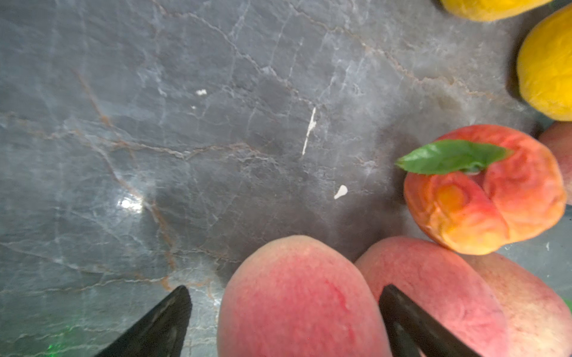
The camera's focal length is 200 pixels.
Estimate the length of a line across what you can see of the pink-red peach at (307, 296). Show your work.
Physical size ≈ 6.4 cm
Edge pixels: (223, 296), (372, 296)
Apparent size = 372 − 223 = 149 px
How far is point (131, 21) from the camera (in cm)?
8.2
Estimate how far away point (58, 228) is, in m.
0.09
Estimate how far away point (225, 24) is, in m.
0.09
